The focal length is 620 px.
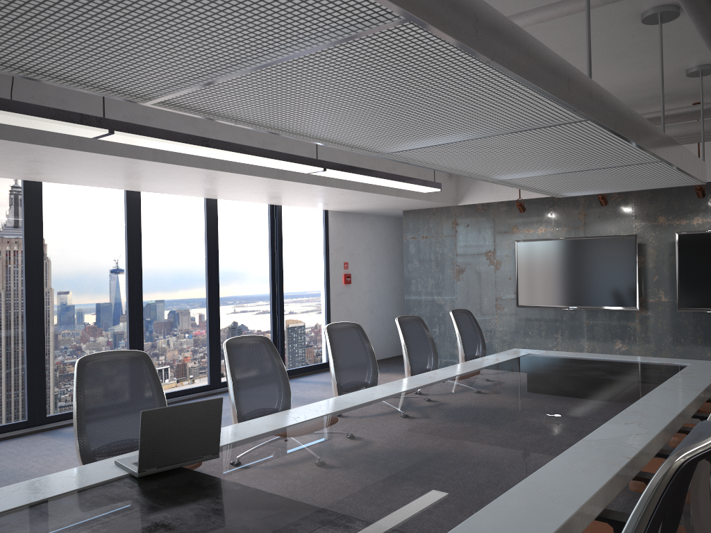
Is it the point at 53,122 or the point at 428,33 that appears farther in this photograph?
the point at 53,122

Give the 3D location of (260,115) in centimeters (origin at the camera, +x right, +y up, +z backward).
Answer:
(-45, 71, -291)

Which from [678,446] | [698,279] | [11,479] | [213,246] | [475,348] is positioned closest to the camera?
[678,446]

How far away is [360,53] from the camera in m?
2.11

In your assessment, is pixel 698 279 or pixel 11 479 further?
pixel 698 279

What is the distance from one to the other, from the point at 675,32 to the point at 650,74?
1069mm

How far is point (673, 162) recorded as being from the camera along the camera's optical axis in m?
4.51

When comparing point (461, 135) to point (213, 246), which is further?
point (213, 246)

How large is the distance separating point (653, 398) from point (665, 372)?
1077 millimetres

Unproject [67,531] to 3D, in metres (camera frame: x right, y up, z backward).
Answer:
(-0.93, -0.86, -1.99)

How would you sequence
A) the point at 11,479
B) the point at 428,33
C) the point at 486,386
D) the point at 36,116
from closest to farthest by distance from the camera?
1. the point at 428,33
2. the point at 36,116
3. the point at 486,386
4. the point at 11,479

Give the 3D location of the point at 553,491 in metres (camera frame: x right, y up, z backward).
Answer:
(0.72, -0.82, -2.24)

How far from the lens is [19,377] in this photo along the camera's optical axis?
20.4 feet

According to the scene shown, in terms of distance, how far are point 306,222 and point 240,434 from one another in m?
6.56

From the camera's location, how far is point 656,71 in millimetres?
5688

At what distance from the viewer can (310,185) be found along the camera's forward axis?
6900mm

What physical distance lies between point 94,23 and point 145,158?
352 cm

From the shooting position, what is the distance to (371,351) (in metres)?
4.94

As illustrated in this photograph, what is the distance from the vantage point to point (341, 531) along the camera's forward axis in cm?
194

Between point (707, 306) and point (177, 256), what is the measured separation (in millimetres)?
6411

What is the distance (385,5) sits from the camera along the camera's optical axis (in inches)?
66.2

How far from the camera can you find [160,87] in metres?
2.43

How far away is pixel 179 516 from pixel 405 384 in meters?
2.52
